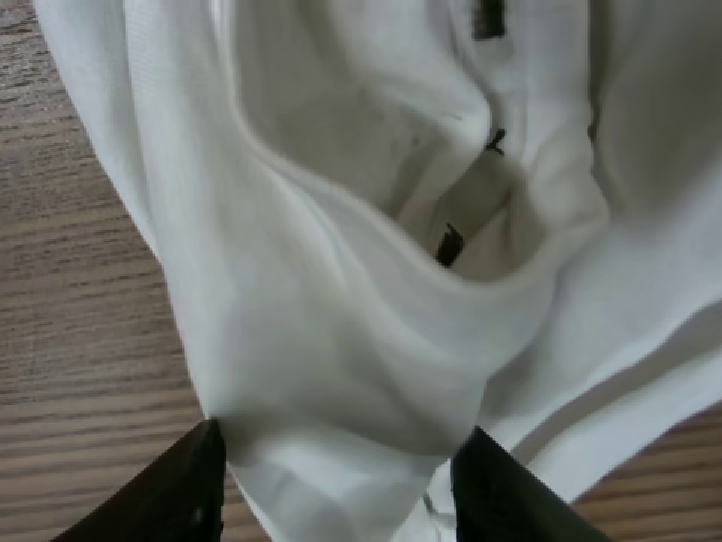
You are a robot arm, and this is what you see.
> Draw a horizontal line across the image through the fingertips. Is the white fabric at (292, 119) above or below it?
Above.
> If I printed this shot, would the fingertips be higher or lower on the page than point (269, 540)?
Higher.
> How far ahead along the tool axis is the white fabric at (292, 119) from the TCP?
0.010 meters.
